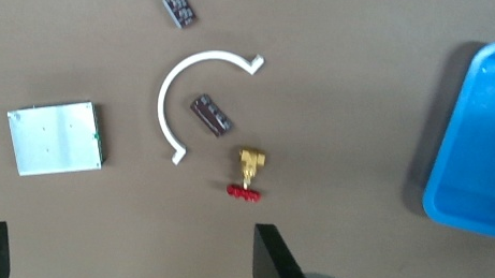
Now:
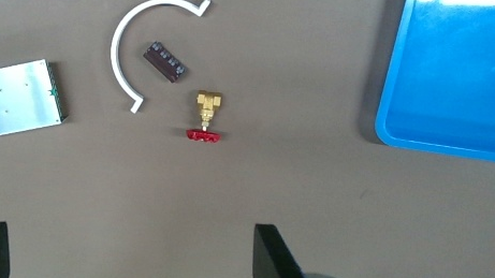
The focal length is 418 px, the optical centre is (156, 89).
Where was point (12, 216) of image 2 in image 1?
[41, 253]
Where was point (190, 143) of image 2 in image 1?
[230, 199]
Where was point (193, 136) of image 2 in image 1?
[234, 193]
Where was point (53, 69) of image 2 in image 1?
[98, 111]
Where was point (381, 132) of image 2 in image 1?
[428, 206]
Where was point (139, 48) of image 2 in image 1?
[186, 99]
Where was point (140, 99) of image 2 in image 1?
[182, 149]
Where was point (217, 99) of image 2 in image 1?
[261, 157]
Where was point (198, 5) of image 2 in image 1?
[250, 62]
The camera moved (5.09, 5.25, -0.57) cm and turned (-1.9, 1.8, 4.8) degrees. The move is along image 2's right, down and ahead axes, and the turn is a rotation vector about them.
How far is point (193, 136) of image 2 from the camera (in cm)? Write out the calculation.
In image 1: (234, 193)
Lens distortion: small
Corrected for the turn = (234, 193) rotated by (1.9, -1.8, -4.8) degrees = (228, 172)
Parallax in y = 172 - 136 = 36 px
Pixels from centre = 172 - 89 = 83 px
Depth = (focal length * move down - pixels from centre * move ahead) / parallax = (418 * 5.25 - 83 * (-0.57)) / 36 = (2194.5 - (-47.31)) / 36 = 2241.81 / 36 = 62.3 cm
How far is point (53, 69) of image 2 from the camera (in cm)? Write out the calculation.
In image 1: (98, 111)
Lens distortion: small
Corrected for the turn = (98, 111) rotated by (1.9, -1.8, -4.8) degrees = (86, 103)
Parallax in y = 103 - 69 = 34 px
Pixels from centre = 103 - 89 = 14 px
Depth = (focal length * move down - pixels from centre * move ahead) / parallax = (418 * 5.25 - 14 * (-0.57)) / 34 = (2194.5 - (-7.98)) / 34 = 2202.48 / 34 = 64.8 cm
